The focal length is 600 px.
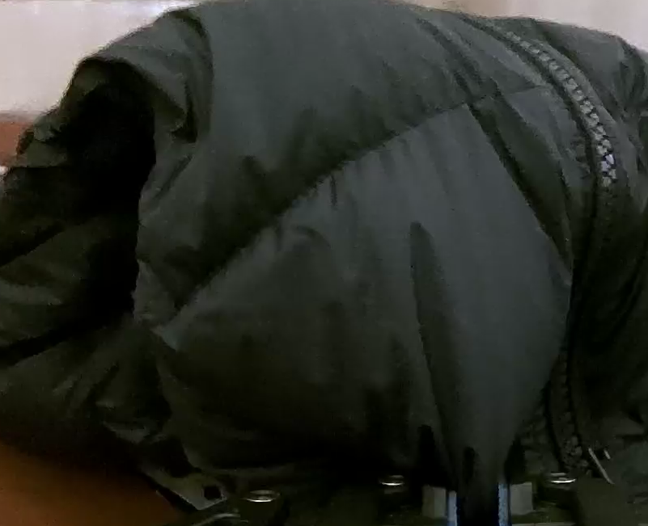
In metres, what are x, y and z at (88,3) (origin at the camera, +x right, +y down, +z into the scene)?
(-0.235, -0.243, 0.503)

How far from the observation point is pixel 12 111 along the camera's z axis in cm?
55.1

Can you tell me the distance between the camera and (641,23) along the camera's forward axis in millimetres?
587

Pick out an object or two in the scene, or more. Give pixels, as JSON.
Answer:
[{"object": "black puffer jacket", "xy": [416, 245]}]

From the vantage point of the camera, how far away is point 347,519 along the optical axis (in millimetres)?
86

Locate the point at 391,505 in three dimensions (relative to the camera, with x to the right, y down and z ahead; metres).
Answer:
(0.010, 0.041, 0.097)

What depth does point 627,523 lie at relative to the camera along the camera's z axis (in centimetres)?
7.3

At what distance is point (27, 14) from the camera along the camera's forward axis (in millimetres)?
495

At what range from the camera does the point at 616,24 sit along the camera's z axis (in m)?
0.589

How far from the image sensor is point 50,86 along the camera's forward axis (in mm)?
545

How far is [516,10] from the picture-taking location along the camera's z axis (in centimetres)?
57.1
